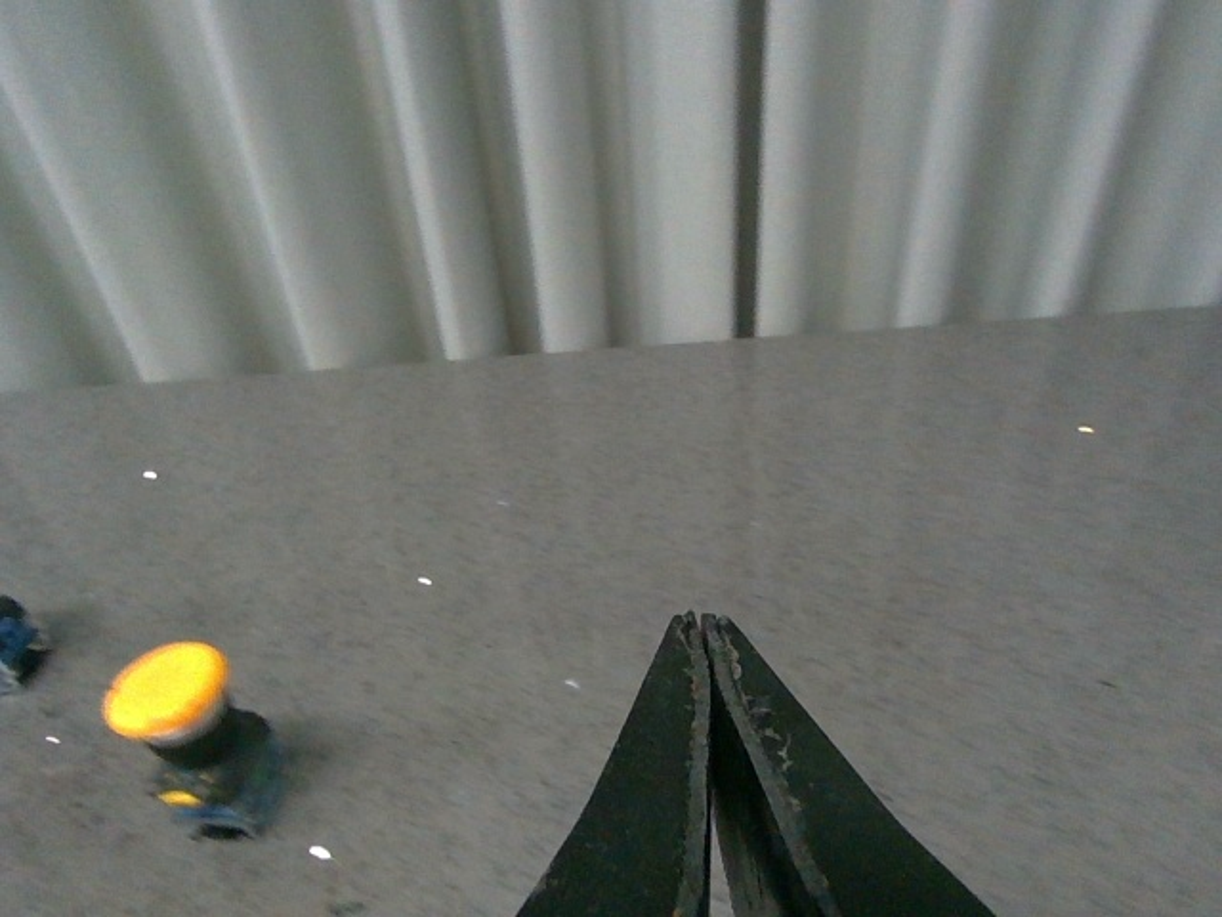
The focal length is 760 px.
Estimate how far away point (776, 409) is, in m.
0.557
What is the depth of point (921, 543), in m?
0.426
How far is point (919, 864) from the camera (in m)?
0.059
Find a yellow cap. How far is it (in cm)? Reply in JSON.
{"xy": [172, 688], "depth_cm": 27.1}
